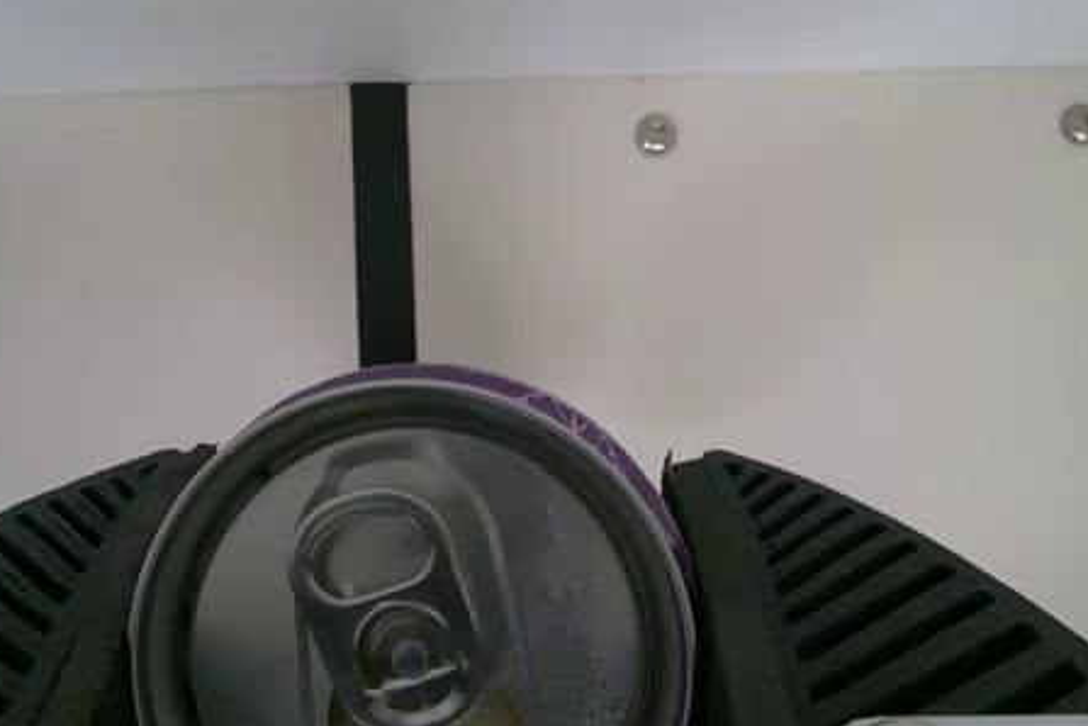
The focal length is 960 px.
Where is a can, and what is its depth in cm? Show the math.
Position in the image: (414, 629)
Opposite edges: (135, 656), (692, 656)
Span in pixels = 692 - 135 = 557 px
True span ~ 5.3 cm
Distance = focal length * true span / span in pixels = 960 * 5.3 / 557 = 9.1 cm
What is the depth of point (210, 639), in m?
0.09
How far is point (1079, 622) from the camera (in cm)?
29.9
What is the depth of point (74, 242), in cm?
30.3
